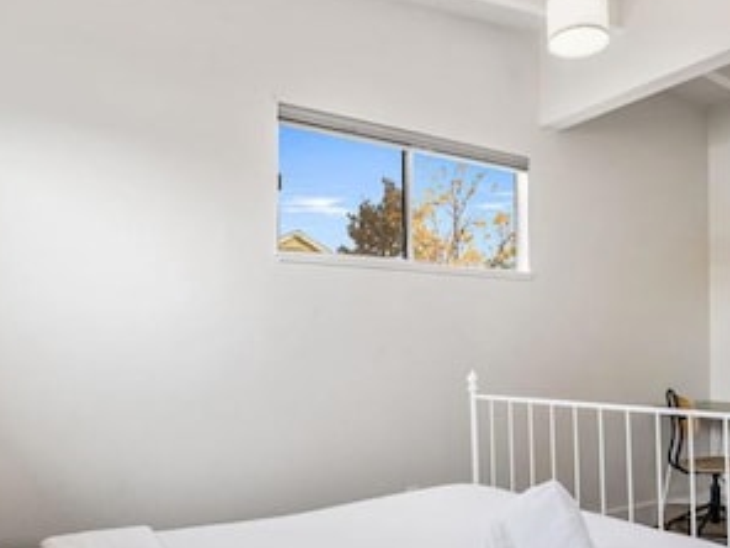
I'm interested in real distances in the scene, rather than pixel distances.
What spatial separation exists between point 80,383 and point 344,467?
3.48ft

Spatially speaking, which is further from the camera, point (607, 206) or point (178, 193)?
point (607, 206)

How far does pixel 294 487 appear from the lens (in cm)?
278

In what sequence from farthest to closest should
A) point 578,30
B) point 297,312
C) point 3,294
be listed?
point 297,312 > point 3,294 > point 578,30

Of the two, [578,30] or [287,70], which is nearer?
[578,30]

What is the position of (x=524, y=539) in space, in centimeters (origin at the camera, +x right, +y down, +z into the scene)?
(33, 56, 135)

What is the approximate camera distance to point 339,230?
10.3 feet

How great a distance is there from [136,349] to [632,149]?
2883 mm

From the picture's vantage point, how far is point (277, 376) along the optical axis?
2824 millimetres

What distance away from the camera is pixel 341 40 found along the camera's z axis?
3.12 meters

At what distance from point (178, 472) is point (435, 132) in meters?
1.85

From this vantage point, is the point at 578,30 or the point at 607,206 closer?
the point at 578,30

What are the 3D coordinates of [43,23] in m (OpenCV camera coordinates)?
(-1.08, -0.84, 2.64)

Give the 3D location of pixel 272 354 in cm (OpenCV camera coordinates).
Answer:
(-36, 34, 283)

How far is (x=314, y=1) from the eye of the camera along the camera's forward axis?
10.1 ft

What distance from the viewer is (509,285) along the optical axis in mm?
3387

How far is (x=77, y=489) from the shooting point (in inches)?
97.5

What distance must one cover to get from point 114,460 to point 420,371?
131cm

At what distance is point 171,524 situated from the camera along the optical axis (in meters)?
2.57

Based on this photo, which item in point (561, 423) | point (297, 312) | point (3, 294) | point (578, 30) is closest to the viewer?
point (578, 30)

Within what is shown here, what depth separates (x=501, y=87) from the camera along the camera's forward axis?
3.47 m

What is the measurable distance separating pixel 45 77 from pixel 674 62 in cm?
236

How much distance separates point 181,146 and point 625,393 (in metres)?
2.61
